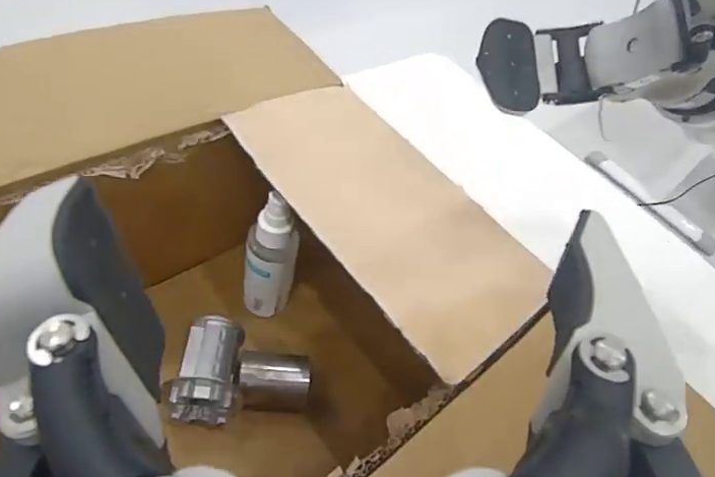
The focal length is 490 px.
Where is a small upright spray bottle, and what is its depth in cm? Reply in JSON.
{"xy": [266, 267], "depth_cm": 35.9}
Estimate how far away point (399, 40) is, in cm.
213.3
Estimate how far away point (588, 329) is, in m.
0.09
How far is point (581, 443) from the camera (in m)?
0.07
